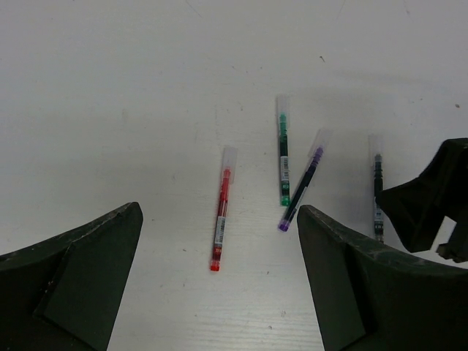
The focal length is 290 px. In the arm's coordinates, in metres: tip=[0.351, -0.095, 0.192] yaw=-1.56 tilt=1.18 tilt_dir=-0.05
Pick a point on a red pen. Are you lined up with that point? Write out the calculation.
Red pen: pixel (221, 212)
Where the gripper would land if lowered straight down: (198, 239)
Gap right in the picture ≈ 0.023 m
Gap up in the picture ≈ 0.029 m
Picture right, in the arm's axes = (cos(yaw), sin(yaw)) = (cos(-1.56), sin(-1.56)) = (0.011, -1.000)
Picture up, in the arm's axes = (-sin(yaw), cos(yaw)) = (1.000, 0.011)
Move = gap right · picture right + gap up · picture up = 0.023 · (0.011, -1.000) + 0.029 · (1.000, 0.011) = (0.029, -0.023) m
Target = tip + move = (0.351, -0.095) + (0.029, -0.023) = (0.380, -0.118) m
Length of the move = √(0.029² + (-0.023)²) = 0.037 m
Lined up (within 0.02 m)? 0.037 ≥ 0.02, so no
